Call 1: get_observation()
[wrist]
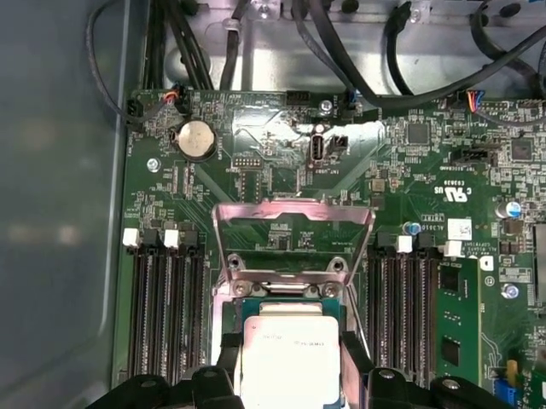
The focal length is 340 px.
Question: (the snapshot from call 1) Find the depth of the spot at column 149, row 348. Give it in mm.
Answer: about 177 mm

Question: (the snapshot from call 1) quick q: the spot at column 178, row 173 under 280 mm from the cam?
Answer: yes

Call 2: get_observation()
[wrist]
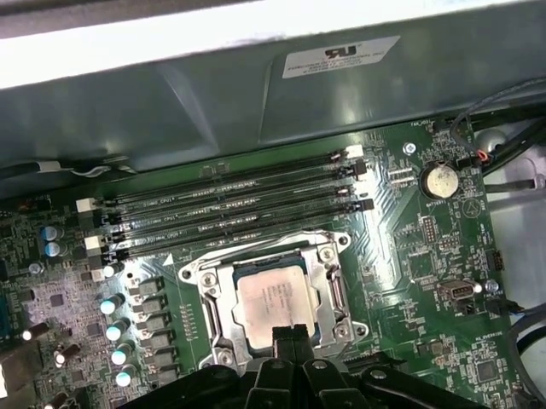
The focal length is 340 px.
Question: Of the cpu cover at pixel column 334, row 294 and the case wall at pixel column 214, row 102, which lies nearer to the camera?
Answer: the case wall

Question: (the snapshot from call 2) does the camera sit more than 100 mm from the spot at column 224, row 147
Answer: yes

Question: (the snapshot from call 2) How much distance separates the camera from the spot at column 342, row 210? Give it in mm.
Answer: about 199 mm

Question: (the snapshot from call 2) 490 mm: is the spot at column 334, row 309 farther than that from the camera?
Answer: no

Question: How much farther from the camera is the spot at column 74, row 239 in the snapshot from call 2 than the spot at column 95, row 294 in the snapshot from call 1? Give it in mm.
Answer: 27 mm

